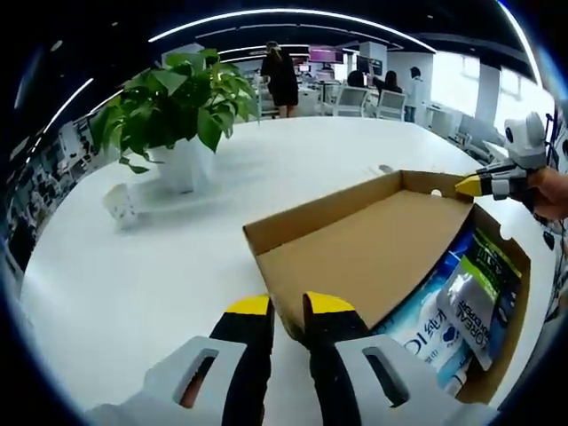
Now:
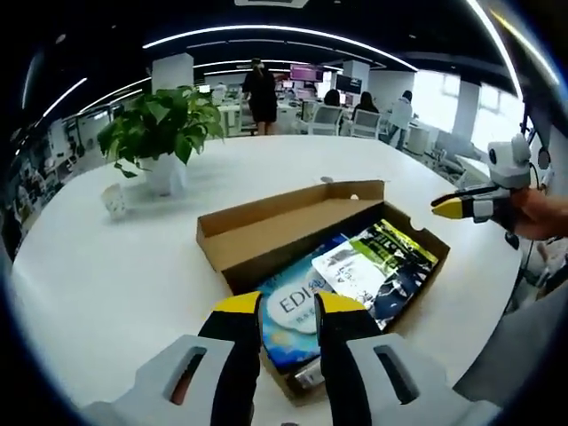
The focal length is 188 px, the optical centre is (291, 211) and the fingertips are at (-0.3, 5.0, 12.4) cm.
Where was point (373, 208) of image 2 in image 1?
[469, 214]
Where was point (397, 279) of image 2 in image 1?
[500, 303]
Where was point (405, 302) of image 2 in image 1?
[506, 328]
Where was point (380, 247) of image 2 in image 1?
[485, 265]
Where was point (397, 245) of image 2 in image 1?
[494, 260]
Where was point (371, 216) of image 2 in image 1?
[469, 225]
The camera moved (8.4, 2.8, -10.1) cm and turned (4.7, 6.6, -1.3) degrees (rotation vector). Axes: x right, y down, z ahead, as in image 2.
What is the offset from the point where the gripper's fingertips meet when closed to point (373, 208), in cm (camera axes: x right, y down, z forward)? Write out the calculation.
In image 1: (469, 214)
Lens distortion: too large to triangulate
Depth ≈ 29.4 cm
Right of the camera ≈ 13.8 cm
Down from the camera ≈ -0.5 cm
From the fingertips = (right, down, depth) - fingertips = (13.8, -0.5, 29.4) - (-0.3, 5.0, 12.4) = (14.1, -5.5, 17.0) cm
Is that point where the fingertips would close? no
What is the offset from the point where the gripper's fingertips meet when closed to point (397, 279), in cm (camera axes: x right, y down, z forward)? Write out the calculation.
In image 1: (500, 303)
Lens distortion: too large to triangulate
Depth ≈ 19.7 cm
Right of the camera ≈ 13.3 cm
Down from the camera ≈ 8.5 cm
From the fingertips = (right, down, depth) - fingertips = (13.3, 8.5, 19.7) - (-0.3, 5.0, 12.4) = (13.6, 3.5, 7.3) cm
Is that point where the fingertips would close? no
